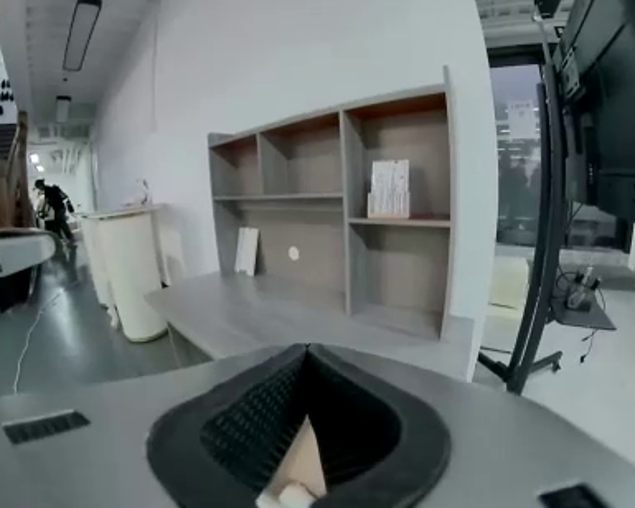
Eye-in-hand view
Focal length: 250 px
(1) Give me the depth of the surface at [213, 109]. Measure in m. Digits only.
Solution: 1.025
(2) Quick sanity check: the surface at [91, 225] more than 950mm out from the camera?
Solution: Yes
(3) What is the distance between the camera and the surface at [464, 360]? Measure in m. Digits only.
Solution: 0.482
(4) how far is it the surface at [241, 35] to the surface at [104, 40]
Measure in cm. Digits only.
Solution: 248.9
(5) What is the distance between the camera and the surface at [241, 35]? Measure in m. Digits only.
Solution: 0.811
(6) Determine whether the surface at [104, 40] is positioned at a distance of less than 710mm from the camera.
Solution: No
